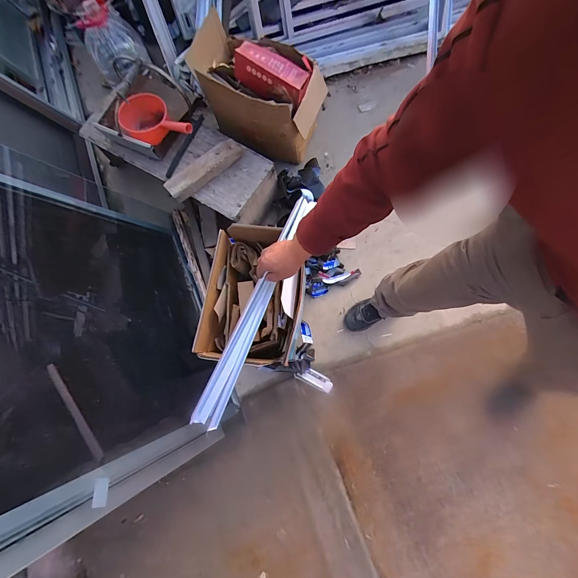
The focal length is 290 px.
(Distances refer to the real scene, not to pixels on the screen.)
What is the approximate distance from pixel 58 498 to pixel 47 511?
2.3cm

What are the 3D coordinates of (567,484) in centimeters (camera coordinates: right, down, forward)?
(98.3, 68.9, 102.8)

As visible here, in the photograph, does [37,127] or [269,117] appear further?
[37,127]

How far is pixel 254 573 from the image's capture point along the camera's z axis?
99.7 cm

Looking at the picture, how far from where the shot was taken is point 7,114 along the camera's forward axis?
115.4 cm

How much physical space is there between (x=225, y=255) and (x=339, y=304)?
0.567m

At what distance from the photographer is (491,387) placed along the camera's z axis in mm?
1082

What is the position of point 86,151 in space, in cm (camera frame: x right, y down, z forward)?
(-98.1, -66.5, 141.3)

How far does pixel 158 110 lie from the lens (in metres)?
1.189

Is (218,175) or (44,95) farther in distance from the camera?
(44,95)

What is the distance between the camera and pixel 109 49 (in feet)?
4.520

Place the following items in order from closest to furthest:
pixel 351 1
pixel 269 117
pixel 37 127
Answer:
1. pixel 269 117
2. pixel 37 127
3. pixel 351 1

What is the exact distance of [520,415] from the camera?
106.1cm

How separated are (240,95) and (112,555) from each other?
5.424 ft

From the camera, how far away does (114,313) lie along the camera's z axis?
251.3cm

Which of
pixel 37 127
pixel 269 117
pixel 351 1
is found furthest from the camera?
pixel 351 1

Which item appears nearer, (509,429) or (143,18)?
(509,429)

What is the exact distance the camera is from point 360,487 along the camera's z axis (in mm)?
1045

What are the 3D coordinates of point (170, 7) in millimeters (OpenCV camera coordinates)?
(-626, -1485, 1538)

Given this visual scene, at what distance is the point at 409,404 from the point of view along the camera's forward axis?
1.118 m

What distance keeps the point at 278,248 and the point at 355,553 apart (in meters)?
1.108

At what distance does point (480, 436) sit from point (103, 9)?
2272 mm

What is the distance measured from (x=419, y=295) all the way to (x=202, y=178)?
2.808 ft
